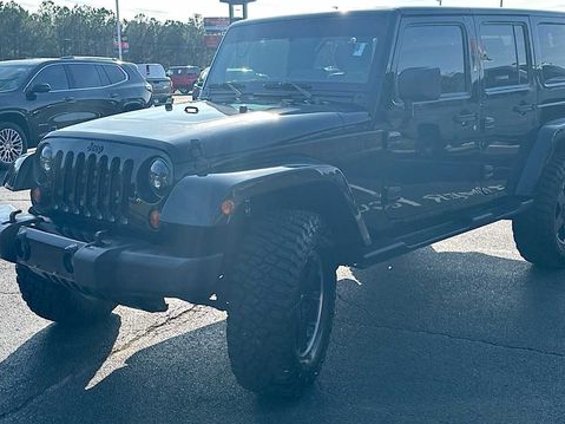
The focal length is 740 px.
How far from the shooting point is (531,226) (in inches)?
234

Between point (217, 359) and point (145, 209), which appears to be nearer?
point (145, 209)

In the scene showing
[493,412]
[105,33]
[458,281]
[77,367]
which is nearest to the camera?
[493,412]

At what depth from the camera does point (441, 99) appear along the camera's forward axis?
4.95 m

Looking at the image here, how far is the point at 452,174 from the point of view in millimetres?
5121

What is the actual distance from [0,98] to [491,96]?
9.19 meters

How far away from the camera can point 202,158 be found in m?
3.73

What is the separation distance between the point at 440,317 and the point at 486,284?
0.93 metres

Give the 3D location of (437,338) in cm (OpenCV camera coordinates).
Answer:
(97, 79, 466)

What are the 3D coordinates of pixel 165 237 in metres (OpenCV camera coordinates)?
(-0.56, 0.12, 3.64)

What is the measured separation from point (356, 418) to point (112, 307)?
2158 mm

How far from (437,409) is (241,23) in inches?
123

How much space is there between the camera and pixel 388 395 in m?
3.88

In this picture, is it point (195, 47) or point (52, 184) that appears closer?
point (52, 184)

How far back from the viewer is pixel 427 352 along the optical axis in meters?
4.43

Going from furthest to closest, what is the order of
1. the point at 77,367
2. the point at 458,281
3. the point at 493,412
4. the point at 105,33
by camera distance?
the point at 105,33 → the point at 458,281 → the point at 77,367 → the point at 493,412

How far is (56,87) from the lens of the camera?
12910 millimetres

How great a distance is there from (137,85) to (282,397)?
36.9ft

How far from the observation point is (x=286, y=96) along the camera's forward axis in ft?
15.5

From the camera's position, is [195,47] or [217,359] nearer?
[217,359]

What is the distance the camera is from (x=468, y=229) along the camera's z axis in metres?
5.29

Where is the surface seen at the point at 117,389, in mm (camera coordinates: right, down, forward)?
(-875, 939, 4044)

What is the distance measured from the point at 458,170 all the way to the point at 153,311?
2.47m
